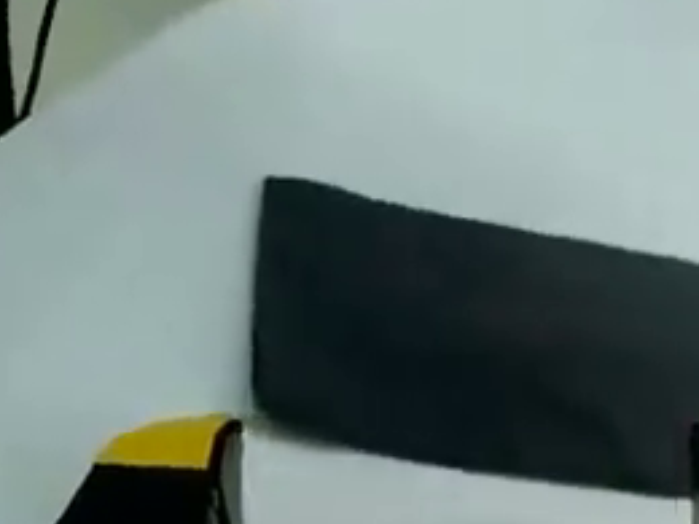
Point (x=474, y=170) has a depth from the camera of 230 mm.
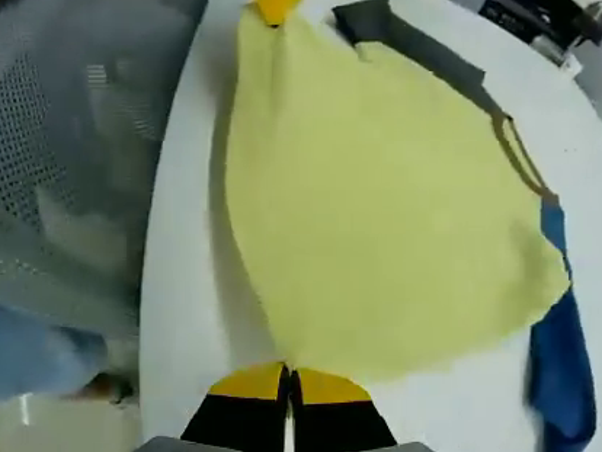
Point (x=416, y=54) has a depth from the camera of 332 mm.
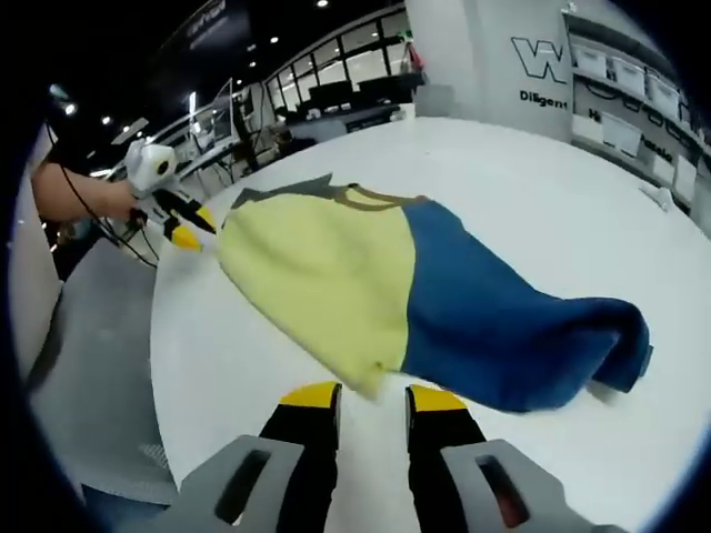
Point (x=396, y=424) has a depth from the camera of 120 mm.
